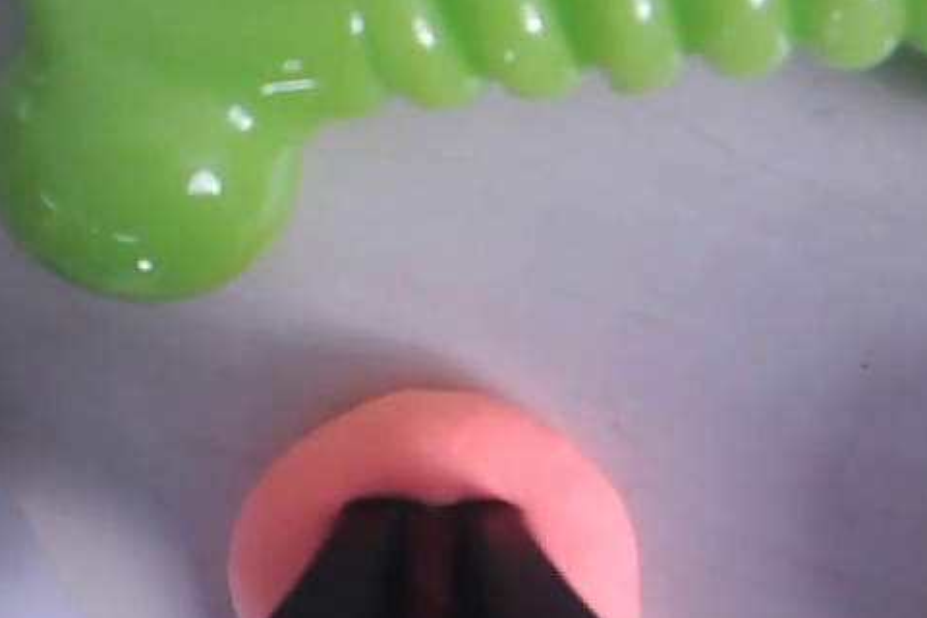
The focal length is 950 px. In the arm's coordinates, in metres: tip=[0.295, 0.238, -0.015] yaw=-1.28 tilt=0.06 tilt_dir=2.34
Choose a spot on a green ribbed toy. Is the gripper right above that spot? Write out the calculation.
Green ribbed toy: pixel (219, 14)
Where the gripper would land: (436, 563)
Offset right in the image ≈ -0.020 m
Offset up in the image ≈ 0.068 m
Image right, in the arm's axes = (cos(yaw), sin(yaw)) = (cos(-1.28), sin(-1.28)) = (0.287, -0.958)
Image up, in the arm's axes = (-sin(yaw), cos(yaw)) = (0.958, 0.287)
Move = offset right * image right + offset up * image up = -0.020 * (0.287, -0.958) + 0.068 * (0.958, 0.287) = (0.059, 0.039) m
New position = tip + move = (0.295, 0.238) + (0.059, 0.039) = (0.354, 0.277) m
Distance to move = sqrt(0.059^2 + 0.039^2) = 0.071 m
Lined up (within 0.02 m)? 0.071 >= 0.02, so no
